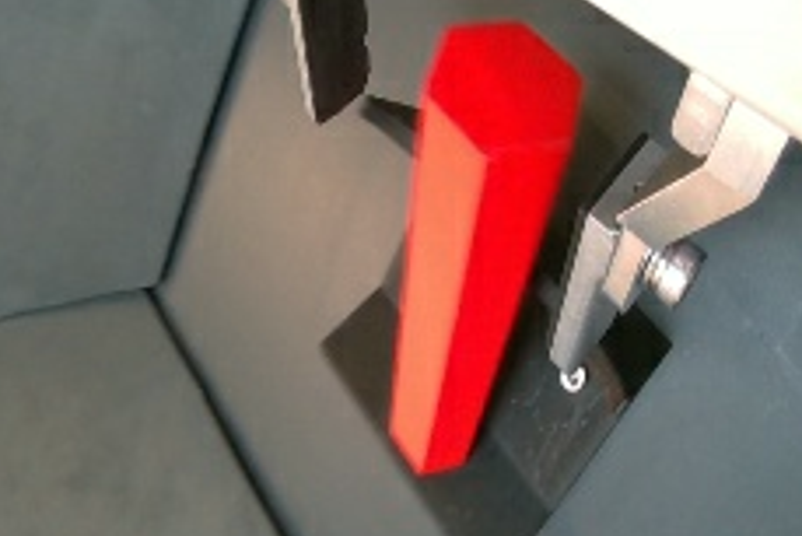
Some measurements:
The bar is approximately four centimetres in width.
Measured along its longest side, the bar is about fifteen centimetres.
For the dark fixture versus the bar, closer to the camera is the bar.
